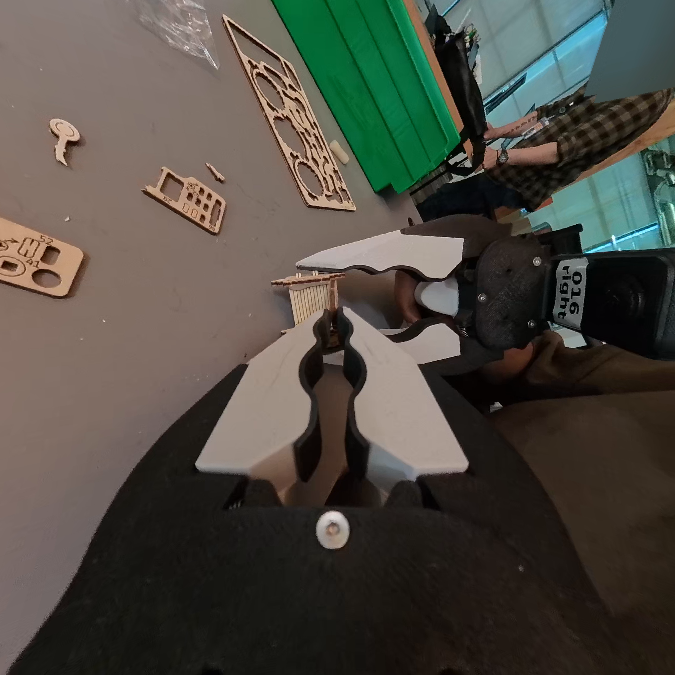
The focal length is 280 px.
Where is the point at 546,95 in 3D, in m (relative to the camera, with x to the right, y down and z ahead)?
(3.287, -3.818, 4.461)

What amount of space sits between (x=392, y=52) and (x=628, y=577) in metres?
0.457

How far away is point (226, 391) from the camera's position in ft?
0.276

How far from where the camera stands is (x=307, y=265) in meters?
0.167

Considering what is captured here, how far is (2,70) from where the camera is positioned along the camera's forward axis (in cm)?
11.1

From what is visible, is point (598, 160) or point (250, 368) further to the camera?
point (598, 160)

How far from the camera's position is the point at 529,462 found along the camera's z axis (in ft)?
0.720

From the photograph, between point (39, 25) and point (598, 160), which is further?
point (598, 160)

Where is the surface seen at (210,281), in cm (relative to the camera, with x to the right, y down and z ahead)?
(-6.9, -3.0, 15.3)

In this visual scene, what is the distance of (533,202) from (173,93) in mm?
2010

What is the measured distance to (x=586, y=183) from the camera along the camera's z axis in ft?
14.713

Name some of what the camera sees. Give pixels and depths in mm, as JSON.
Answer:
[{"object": "checked shirt", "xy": [584, 135], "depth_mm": 1293}, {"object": "green bin", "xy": [365, 84], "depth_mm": 318}]

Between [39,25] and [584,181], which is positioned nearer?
[39,25]

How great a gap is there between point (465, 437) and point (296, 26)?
0.455m

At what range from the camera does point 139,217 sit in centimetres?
13.4

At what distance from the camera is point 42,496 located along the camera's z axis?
8.7cm

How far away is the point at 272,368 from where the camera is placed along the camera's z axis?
93 millimetres

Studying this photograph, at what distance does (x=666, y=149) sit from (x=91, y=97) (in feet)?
19.914
